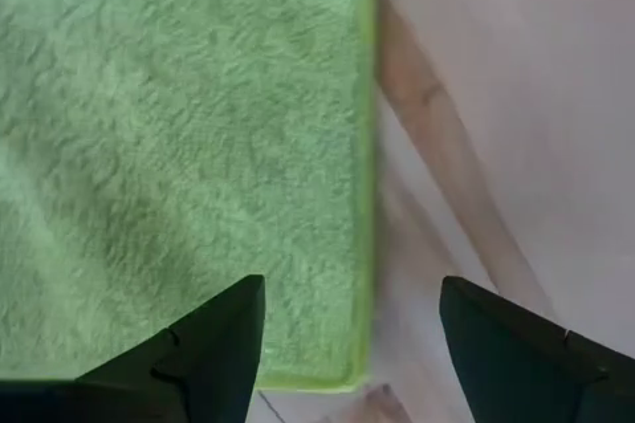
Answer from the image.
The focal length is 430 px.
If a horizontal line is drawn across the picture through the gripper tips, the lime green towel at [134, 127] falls above it.
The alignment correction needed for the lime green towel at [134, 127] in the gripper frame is 6.3 centimeters to the left and 3.9 centimeters up.
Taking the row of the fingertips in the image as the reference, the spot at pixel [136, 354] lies below it.
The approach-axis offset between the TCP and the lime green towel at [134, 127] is 2.7 centimeters.
